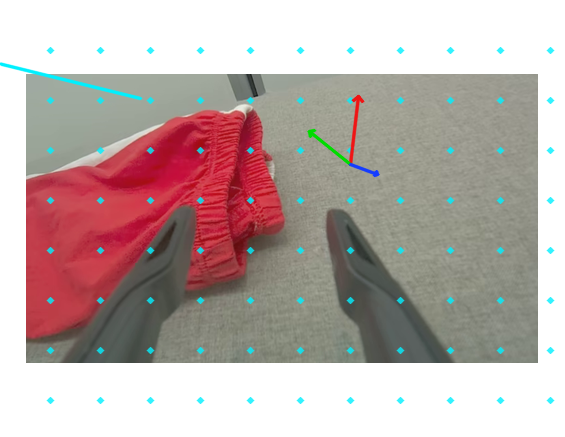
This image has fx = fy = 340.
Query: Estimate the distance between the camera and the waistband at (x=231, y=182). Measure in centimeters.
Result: 19.1 cm
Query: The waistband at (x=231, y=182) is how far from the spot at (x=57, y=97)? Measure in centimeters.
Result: 67.8 cm
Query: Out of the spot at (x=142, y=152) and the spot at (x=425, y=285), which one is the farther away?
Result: the spot at (x=142, y=152)
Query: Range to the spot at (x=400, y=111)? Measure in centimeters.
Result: 25.5 cm
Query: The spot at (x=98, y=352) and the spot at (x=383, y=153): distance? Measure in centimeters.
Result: 20.2 cm
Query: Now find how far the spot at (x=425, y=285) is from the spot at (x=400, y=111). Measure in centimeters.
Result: 15.5 cm
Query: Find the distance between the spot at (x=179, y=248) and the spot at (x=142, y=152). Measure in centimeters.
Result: 16.0 cm
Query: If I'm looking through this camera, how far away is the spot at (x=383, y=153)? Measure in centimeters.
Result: 22.2 cm
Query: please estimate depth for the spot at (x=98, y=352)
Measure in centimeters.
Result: 6.0 cm
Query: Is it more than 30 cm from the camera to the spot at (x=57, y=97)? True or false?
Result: true
